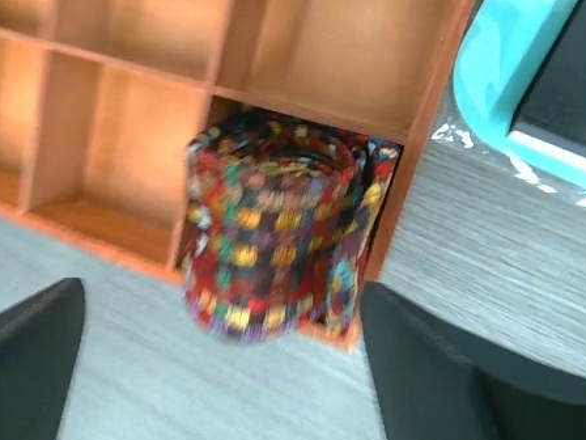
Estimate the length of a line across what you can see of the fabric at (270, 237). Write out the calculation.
Physical span ≈ 9.0 cm
Edge pixels: (244, 341), (301, 121)
Span in pixels = √((301 - 244)² + (341 - 121)²) = 227 px
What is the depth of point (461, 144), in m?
0.224
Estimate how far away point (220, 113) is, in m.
0.221
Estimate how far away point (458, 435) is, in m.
0.088
